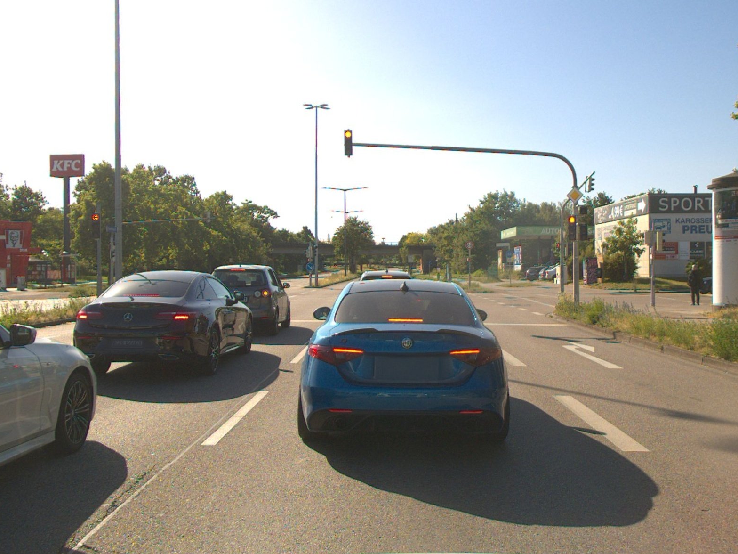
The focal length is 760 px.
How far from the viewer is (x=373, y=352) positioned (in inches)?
241

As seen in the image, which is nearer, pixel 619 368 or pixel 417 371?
pixel 417 371

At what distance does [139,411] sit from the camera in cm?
827

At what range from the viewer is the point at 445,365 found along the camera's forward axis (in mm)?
6104

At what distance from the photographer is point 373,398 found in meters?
6.04

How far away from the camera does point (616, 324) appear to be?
19.1 metres

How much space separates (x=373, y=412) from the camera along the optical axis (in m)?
6.03

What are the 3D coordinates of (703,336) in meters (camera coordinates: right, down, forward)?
(5.74, 0.97, 12.78)

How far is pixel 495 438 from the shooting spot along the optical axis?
265 inches

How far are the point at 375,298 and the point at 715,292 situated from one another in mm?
20842

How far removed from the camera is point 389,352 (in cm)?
610

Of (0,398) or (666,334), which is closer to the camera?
(0,398)

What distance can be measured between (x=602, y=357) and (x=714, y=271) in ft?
40.4

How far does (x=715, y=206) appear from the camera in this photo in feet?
78.7

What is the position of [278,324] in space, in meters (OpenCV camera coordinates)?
(-2.11, 1.06, 17.82)

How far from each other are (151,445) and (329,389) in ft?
5.80

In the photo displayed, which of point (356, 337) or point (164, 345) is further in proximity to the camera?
point (164, 345)

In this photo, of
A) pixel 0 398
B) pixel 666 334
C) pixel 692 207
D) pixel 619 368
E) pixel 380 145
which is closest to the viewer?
pixel 0 398

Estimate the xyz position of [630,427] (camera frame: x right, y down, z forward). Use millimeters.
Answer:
(2628, 1446, 7518)

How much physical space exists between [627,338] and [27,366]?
14.7 m

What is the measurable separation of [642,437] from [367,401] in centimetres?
287

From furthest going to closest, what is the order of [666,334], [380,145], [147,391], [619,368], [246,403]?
1. [380,145]
2. [666,334]
3. [619,368]
4. [147,391]
5. [246,403]

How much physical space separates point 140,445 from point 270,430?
1.22 m
